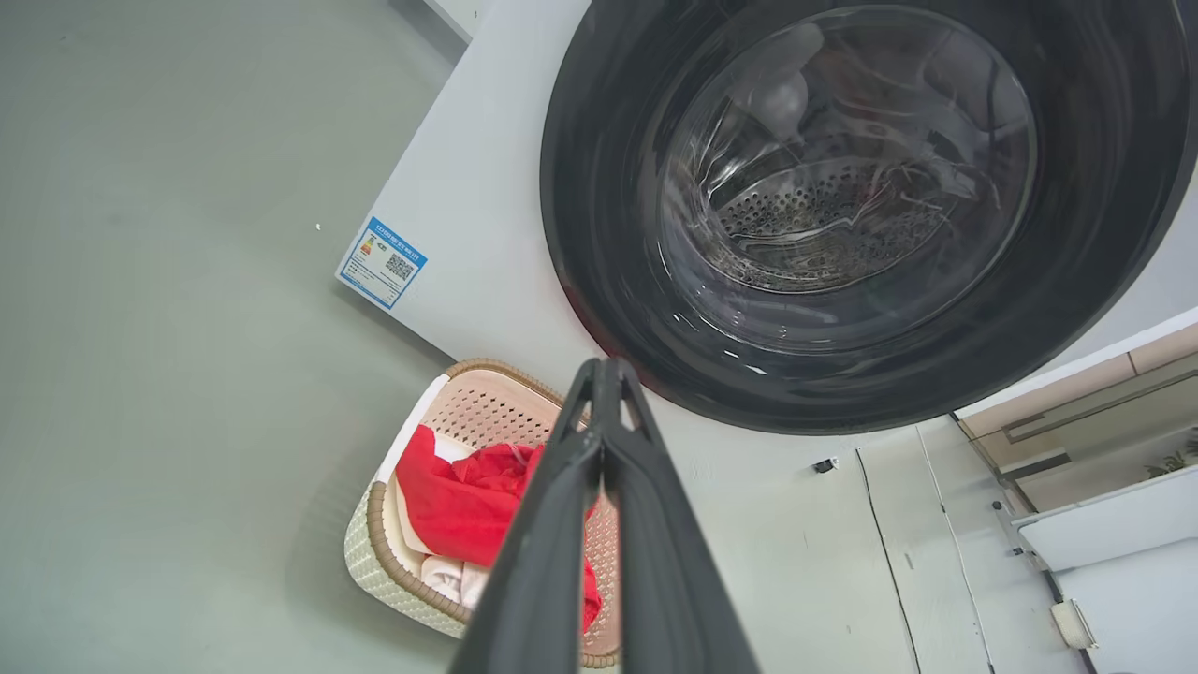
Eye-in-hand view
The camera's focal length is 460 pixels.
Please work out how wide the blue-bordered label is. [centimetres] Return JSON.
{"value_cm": 6.8}
